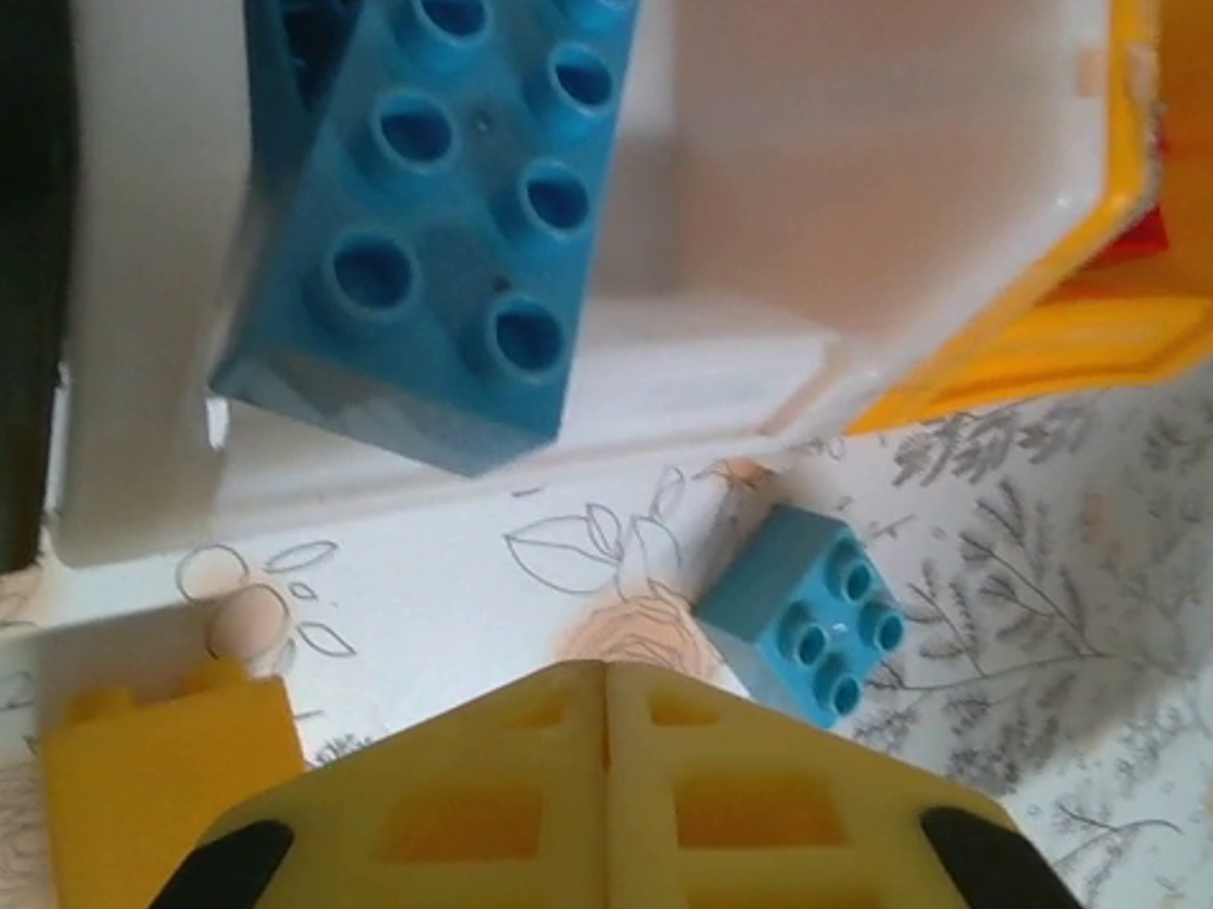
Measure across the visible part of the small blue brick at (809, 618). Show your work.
Physical size: about 3.7 cm
Edge pixels: (735, 558), (873, 670)
Apparent size = sqrt((873 - 735)^2 + (670 - 558)^2) = 178 px
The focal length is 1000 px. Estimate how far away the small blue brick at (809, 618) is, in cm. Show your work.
Depth = focal length * physical size / apparent size = 1000 * 3.7 / 178 = 20.8 cm
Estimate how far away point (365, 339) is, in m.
0.091
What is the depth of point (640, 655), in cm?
19.4
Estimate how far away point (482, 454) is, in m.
0.103
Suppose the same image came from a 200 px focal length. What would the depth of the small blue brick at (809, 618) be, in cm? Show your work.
Depth = focal length * physical size / apparent size = 200 * 3.7 / 178 = 4.2 cm
